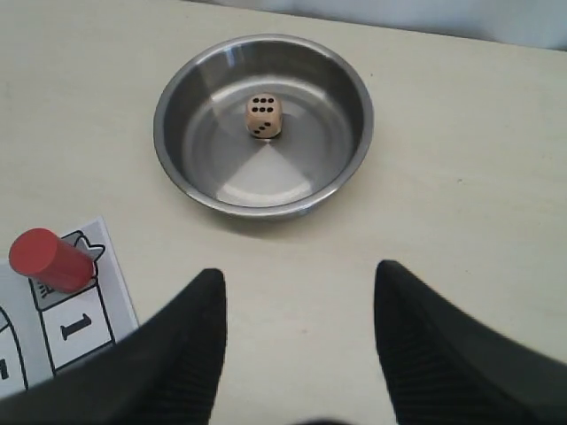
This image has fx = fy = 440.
distance from camera to pixel [231, 334] (cm)	32.3
distance from camera to pixel [25, 214] (cm)	37.9
distance from camera to pixel [124, 17] (cm)	48.2
distance from camera to pixel [346, 121] (cm)	38.2
distance from camera to pixel [68, 325] (cm)	33.4
